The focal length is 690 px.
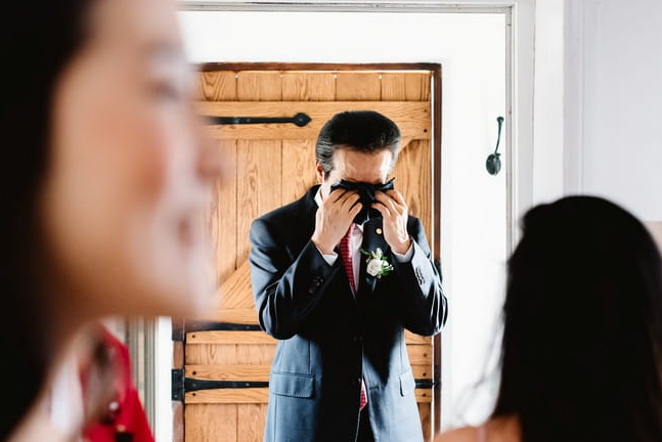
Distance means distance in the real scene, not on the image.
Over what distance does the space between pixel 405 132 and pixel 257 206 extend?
71 centimetres

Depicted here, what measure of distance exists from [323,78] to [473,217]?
0.90 metres

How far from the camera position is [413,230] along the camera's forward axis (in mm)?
1961

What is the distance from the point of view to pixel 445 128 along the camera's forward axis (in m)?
2.91

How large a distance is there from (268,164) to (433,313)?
1.36m

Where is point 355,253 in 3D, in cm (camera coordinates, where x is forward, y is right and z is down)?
(188, 7, 9)

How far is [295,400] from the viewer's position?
5.73 feet

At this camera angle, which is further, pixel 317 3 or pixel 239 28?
pixel 239 28

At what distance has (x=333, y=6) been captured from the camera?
1813 millimetres

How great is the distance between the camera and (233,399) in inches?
115

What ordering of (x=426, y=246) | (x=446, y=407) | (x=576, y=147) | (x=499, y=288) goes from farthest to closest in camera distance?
(x=446, y=407)
(x=499, y=288)
(x=426, y=246)
(x=576, y=147)

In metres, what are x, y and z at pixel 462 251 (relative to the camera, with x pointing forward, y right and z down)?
(2.68, 0.51, 0.12)

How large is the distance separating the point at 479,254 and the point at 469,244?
122 millimetres

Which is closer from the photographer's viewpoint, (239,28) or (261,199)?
(239,28)

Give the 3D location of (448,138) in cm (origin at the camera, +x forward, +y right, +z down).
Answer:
(287, 49, -34)

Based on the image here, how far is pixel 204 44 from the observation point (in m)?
2.37

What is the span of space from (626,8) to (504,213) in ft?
2.09

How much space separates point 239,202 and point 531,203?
1405mm

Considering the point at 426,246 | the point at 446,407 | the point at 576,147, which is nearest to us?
the point at 576,147

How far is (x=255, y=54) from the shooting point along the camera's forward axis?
2.65 metres

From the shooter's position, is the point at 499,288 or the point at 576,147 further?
the point at 499,288

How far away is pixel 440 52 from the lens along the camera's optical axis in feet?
8.74

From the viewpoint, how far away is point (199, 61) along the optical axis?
2759 millimetres
